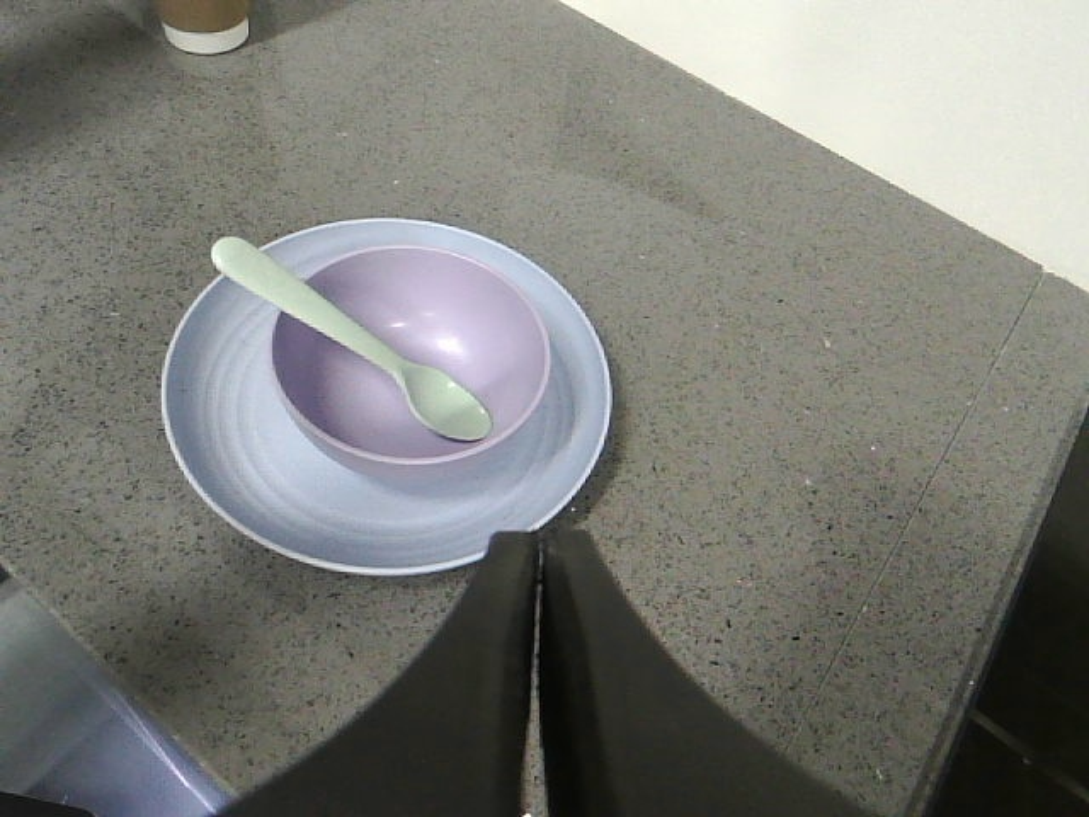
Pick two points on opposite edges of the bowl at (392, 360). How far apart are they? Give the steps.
True span ≈ 12.6 cm
Edge pixels: (273, 360), (548, 360)
Span in pixels = 548 - 273 = 275 px
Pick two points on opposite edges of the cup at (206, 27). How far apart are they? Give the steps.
True span ≈ 5.6 cm
Edge pixels: (164, 27), (247, 27)
Span in pixels = 247 - 164 = 83 px
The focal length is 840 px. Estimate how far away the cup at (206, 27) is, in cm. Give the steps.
Depth = focal length · true span / span in pixels = 840 · 5.6 / 83 = 56.7 cm
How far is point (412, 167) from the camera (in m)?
0.562
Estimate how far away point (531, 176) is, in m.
0.576
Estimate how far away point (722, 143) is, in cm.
63.5
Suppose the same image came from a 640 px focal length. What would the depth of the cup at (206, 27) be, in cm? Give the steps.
Depth = focal length · true span / span in pixels = 640 · 5.6 / 83 = 43.2 cm
